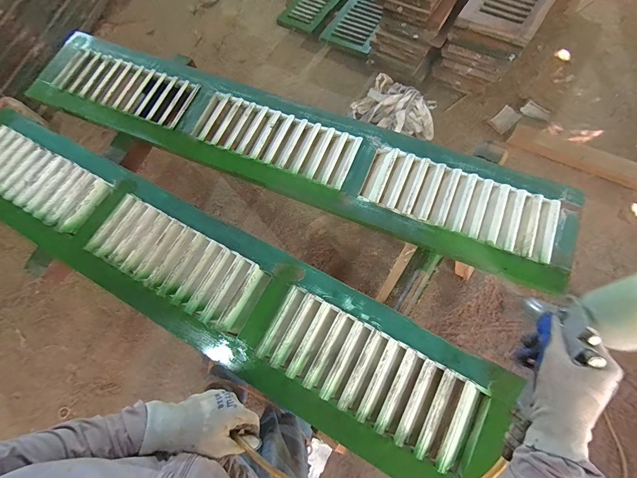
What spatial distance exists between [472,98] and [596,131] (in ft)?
2.229

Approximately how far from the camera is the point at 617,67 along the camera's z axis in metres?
1.723

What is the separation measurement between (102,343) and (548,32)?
310.3cm

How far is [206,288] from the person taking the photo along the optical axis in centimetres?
67.9

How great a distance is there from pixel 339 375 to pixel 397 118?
4.401 feet

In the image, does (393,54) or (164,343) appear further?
(393,54)

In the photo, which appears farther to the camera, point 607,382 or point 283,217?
point 283,217

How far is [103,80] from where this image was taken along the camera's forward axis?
0.910 metres

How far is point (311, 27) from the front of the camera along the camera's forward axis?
1.828 meters

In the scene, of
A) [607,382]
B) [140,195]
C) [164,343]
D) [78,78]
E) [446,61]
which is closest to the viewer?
[607,382]

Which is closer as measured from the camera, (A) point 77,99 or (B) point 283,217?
(A) point 77,99

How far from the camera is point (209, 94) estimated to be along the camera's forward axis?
0.875 metres

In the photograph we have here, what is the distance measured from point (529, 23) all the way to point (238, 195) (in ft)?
5.203

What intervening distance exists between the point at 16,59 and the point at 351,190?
2.281 meters

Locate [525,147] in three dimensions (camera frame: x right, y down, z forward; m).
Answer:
(1.123, -0.498, 1.548)

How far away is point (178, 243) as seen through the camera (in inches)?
28.44

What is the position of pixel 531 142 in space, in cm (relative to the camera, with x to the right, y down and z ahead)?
(114.0, -51.8, 152.6)

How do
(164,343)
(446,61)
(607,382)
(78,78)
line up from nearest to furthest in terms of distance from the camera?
(607,382) → (78,78) → (164,343) → (446,61)

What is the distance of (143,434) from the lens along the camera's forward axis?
35.1cm

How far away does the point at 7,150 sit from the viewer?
0.860 metres

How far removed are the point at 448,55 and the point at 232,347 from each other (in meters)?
1.645

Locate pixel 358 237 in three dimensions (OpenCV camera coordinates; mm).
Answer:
(215, -9, 1515)

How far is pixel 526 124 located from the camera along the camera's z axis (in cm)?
153.4
